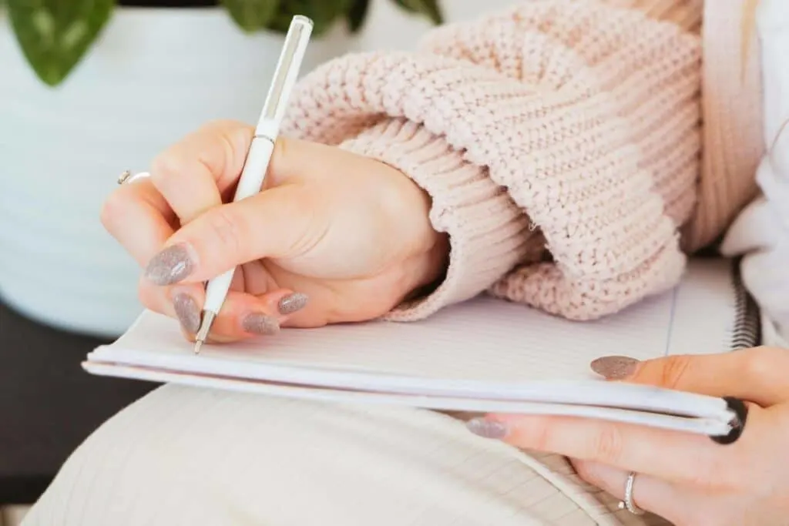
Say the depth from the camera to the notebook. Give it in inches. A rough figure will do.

16 inches

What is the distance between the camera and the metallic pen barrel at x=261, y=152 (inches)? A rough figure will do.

16 inches

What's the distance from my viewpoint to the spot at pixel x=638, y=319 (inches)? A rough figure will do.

19 inches

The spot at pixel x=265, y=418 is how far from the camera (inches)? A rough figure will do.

16 inches

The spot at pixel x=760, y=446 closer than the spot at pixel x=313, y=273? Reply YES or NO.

YES

